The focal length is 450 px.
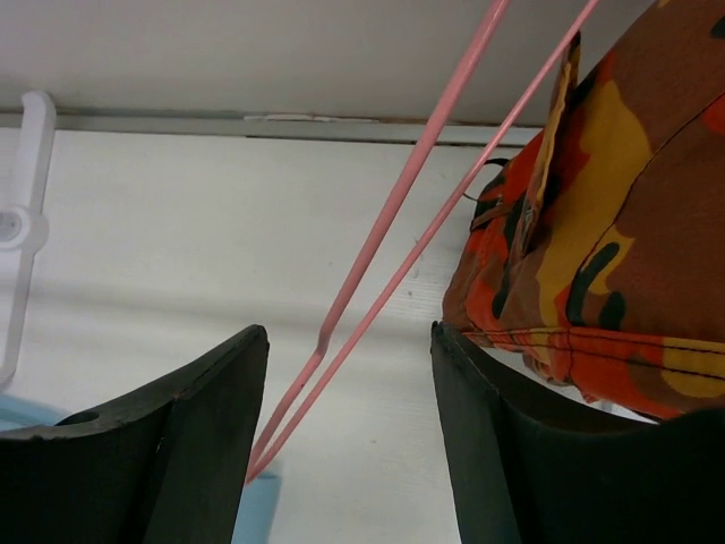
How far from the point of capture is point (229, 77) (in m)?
0.49

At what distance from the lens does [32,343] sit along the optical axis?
51.7cm

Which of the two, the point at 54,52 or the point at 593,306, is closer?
the point at 593,306

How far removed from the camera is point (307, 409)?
458 mm

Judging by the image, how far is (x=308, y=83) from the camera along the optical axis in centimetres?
48.6

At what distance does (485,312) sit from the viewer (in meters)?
0.28

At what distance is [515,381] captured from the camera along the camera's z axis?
0.305ft

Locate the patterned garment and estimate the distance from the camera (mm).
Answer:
(612,261), 162 mm

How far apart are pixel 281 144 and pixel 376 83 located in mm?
136

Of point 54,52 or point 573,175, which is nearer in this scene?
point 573,175

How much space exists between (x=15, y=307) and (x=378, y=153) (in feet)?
1.51

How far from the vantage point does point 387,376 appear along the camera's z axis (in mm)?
456

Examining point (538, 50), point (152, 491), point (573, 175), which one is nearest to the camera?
point (152, 491)

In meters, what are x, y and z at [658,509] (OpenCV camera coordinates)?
(0.026, 0.021, 0.039)

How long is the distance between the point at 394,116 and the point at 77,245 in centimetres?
41.3

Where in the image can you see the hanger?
(391, 215)

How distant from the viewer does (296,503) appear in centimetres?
43.9

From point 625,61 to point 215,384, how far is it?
231 mm

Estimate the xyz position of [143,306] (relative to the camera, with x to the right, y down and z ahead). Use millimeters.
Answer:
(-253, 36, 509)
